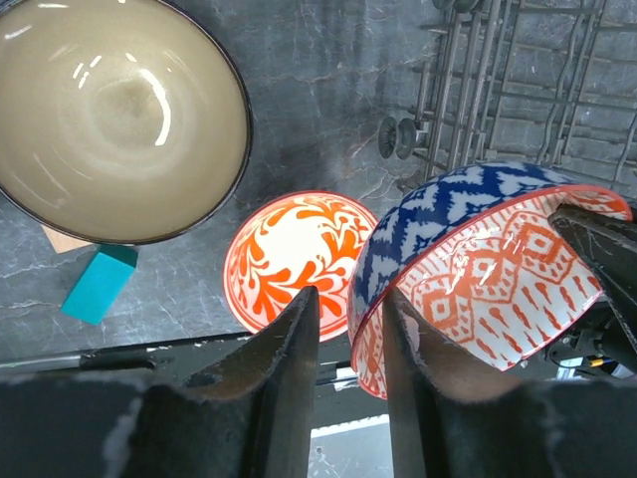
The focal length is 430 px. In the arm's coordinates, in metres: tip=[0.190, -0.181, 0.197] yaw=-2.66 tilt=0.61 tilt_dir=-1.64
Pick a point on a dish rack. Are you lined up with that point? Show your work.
Dish rack: pixel (607, 90)
Spot straight below the gripper: (349, 294)
Offset right in the picture ≈ 0.316 m
Offset up in the picture ≈ 0.057 m
Picture right, in the arm's axes = (cos(yaw), sin(yaw)) = (cos(-2.66), sin(-2.66)) = (-0.886, -0.463)
Picture up, in the arm's axes = (-sin(yaw), cos(yaw)) = (0.463, -0.886)
Move = offset right * picture right + offset up * picture up = 0.316 * (-0.886, -0.463) + 0.057 * (0.463, -0.886) = (-0.254, -0.197) m
Target = tip + move = (0.190, -0.181) + (-0.254, -0.197) = (-0.064, -0.378) m
Distance to move = sqrt((-0.254)^2 + (-0.197)^2) = 0.321 m
Lined up (within 0.02 m)? 0.321 >= 0.02, so no
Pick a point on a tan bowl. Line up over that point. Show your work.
Tan bowl: pixel (104, 100)
Spot straight below the gripper: (349, 294)
Offset right in the picture ≈ -0.090 m
Offset up in the picture ≈ 0.058 m
Picture right, in the arm's axes = (cos(yaw), sin(yaw)) = (cos(-2.66), sin(-2.66)) = (-0.886, -0.463)
Picture up, in the arm's axes = (-sin(yaw), cos(yaw)) = (0.463, -0.886)
Move = offset right * picture right + offset up * picture up = -0.090 * (-0.886, -0.463) + 0.058 * (0.463, -0.886) = (0.107, -0.010) m
Target = tip + move = (0.190, -0.181) + (0.107, -0.010) = (0.297, -0.191) m
Distance to move = sqrt(0.107^2 + (-0.010)^2) = 0.107 m
Already lined up (within 0.02 m)? 0.107 >= 0.02, so no
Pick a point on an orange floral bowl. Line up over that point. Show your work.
Orange floral bowl: pixel (297, 244)
Spot straight below the gripper: (349, 294)
Offset right in the picture ≈ 0.020 m (measured in the arm's xy plane; from this camera angle, the point appears left of the landing spot)
Offset up in the picture ≈ -0.050 m (measured in the arm's xy plane; from this camera angle, the point appears above the landing spot)
Picture right, in the arm's axes = (cos(yaw), sin(yaw)) = (cos(-2.66), sin(-2.66)) = (-0.886, -0.463)
Picture up, in the arm's axes = (-sin(yaw), cos(yaw)) = (0.463, -0.886)
Move = offset right * picture right + offset up * picture up = 0.020 * (-0.886, -0.463) + (-0.050) * (0.463, -0.886) = (-0.041, 0.035) m
Target = tip + move = (0.190, -0.181) + (-0.041, 0.035) = (0.149, -0.146) m
Distance to move = sqrt((-0.041)^2 + 0.035^2) = 0.054 m
Already lined up (within 0.02 m)? 0.054 >= 0.02, so no
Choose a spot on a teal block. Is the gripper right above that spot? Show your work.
Teal block: pixel (111, 264)
Spot straight below the gripper: (349, 294)
Offset right in the picture ≈ -0.104 m
Offset up in the picture ≈ -0.043 m (measured in the arm's xy plane; from this camera angle, the point appears above the landing spot)
Picture right, in the arm's axes = (cos(yaw), sin(yaw)) = (cos(-2.66), sin(-2.66)) = (-0.886, -0.463)
Picture up, in the arm's axes = (-sin(yaw), cos(yaw)) = (0.463, -0.886)
Move = offset right * picture right + offset up * picture up = -0.104 * (-0.886, -0.463) + (-0.043) * (0.463, -0.886) = (0.072, 0.086) m
Target = tip + move = (0.190, -0.181) + (0.072, 0.086) = (0.262, -0.095) m
Distance to move = sqrt(0.072^2 + 0.086^2) = 0.112 m
Lined up (within 0.02 m)? 0.112 >= 0.02, so no
